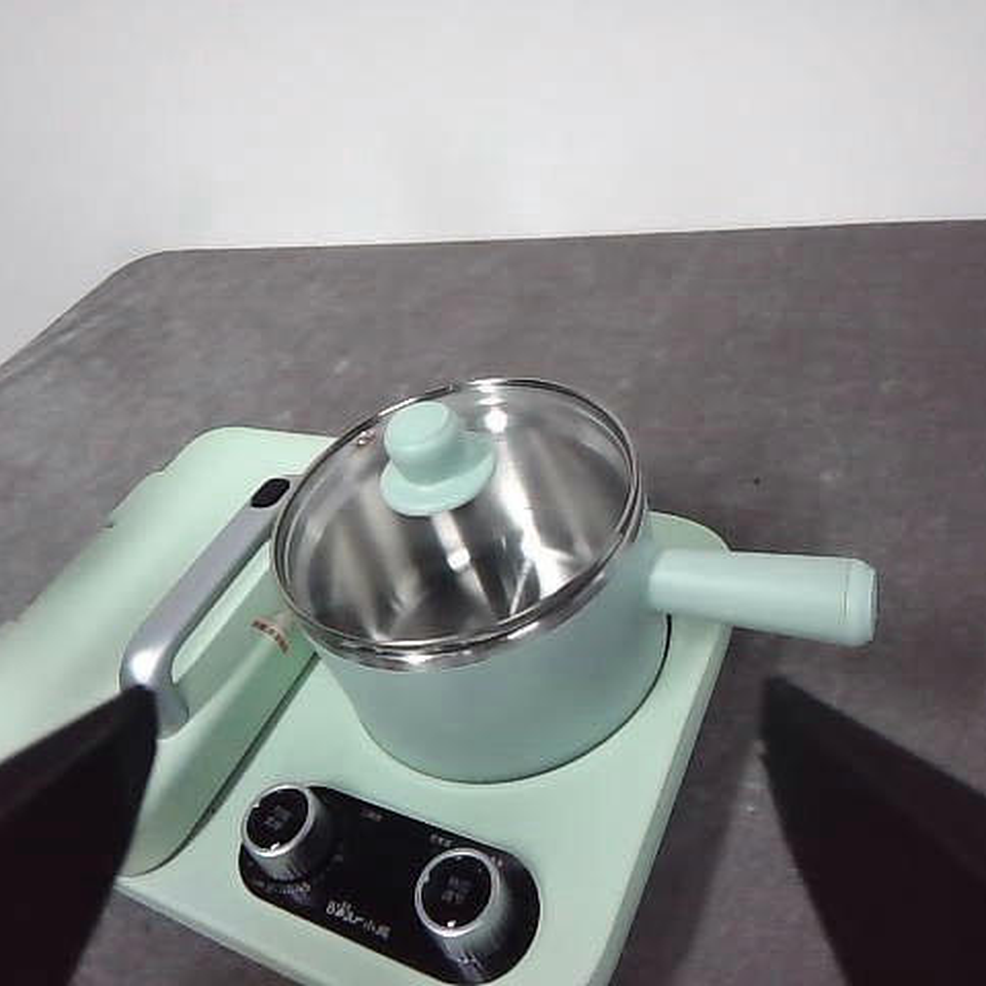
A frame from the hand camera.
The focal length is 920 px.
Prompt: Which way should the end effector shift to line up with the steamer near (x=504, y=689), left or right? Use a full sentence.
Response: Relative to the end effector, the steamer near (x=504, y=689) falls on the right.

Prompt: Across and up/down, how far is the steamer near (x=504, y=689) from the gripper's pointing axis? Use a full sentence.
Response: Aligning the claw with the steamer near (x=504, y=689) in the gripper's own frame takes 0.017 metres to the right and 0.122 metres down.

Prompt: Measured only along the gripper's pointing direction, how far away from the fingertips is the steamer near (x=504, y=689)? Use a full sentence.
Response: The gripper's remaining advance to be level with the steamer near (x=504, y=689) is 0.191 metres.

